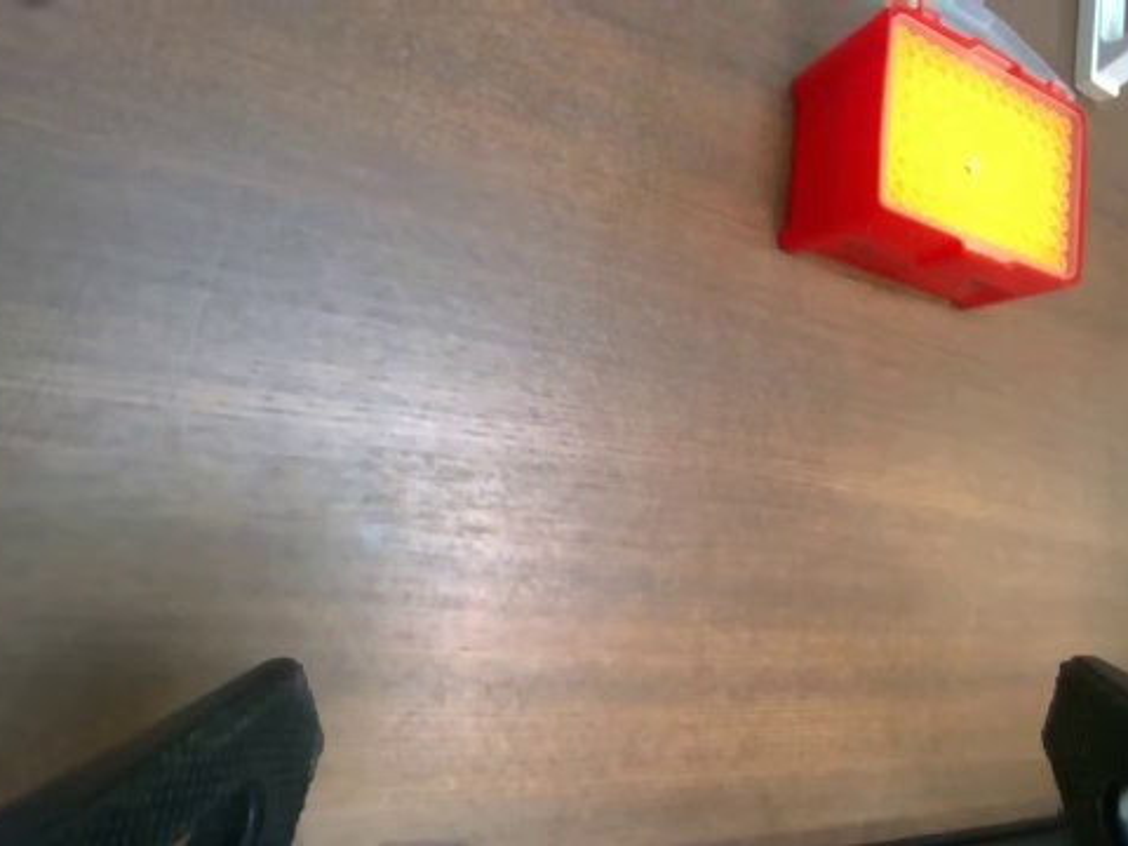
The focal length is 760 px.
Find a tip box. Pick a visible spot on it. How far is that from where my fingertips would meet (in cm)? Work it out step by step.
Where the fingertips would meet: at (664, 707), depth ≈ 9.6 cm
Tip box: at (943, 170), depth ≈ 29.8 cm
Ahead = object depth - fingertip depth = 29.8 - 9.6 = 20.2 cm
Right of the fingertips ≈ 11.0 cm
Down from the fingertips ≈ -13.6 cm
Straight-line distance = sqrt(ahead^2 + right^2 + down^2) = sqrt(20.2^2 + 11.0^2 + (-13.6)^2) = 26.7 cm
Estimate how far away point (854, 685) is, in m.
0.332
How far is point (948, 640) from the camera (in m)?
0.362
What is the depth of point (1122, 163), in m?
0.463
